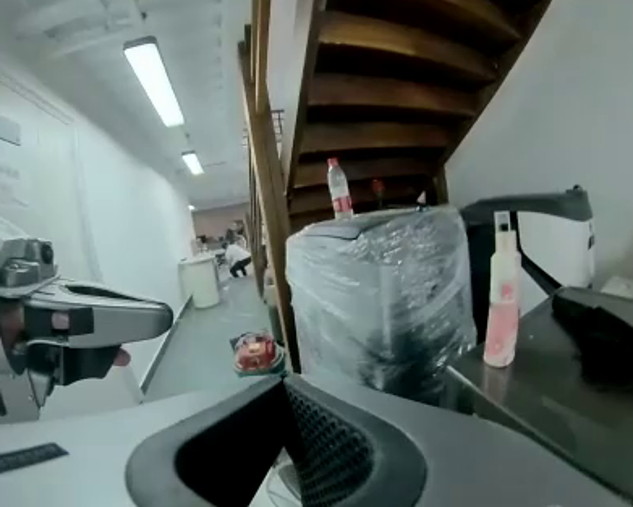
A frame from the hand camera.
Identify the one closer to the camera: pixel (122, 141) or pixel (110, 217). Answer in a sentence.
Pixel (110, 217) is nearer.

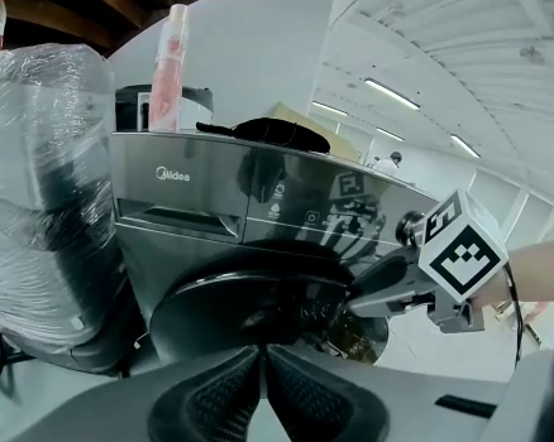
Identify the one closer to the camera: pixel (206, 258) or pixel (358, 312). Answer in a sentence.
Pixel (358, 312) is nearer.

